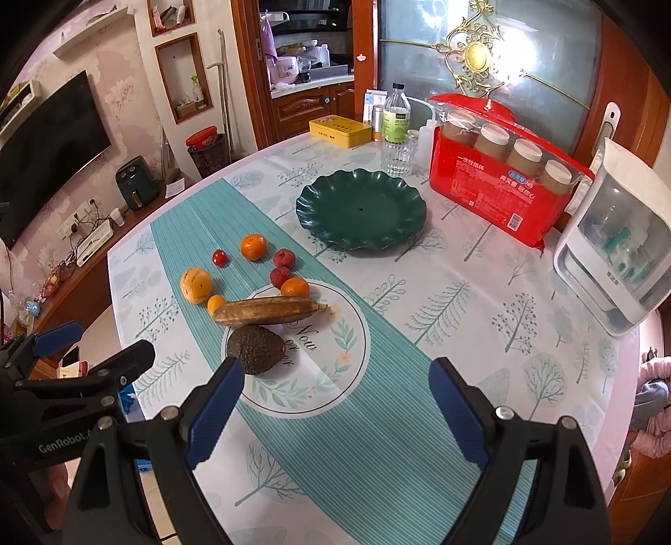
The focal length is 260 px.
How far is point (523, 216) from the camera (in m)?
0.379
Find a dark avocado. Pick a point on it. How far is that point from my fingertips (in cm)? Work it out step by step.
Where the fingertips would meet: pixel (338, 359), depth ≈ 12.9 cm
Dark avocado: pixel (256, 349), depth ≈ 27.2 cm
Forward = object depth - fingertip depth = 27.2 - 12.9 = 14.3 cm
Right of the fingertips ≈ -9.1 cm
Down from the fingertips ≈ 3.1 cm
Straight-line distance = √(forward² + right² + down²) = √(14.3² + (-9.1)² + 3.1²) = 17.2 cm
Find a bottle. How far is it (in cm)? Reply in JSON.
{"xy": [396, 118], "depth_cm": 54.9}
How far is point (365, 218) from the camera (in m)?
0.455
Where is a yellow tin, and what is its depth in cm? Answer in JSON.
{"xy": [341, 132], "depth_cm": 61.6}
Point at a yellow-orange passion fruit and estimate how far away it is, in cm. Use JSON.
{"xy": [196, 285], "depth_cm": 34.0}
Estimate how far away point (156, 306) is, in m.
0.372
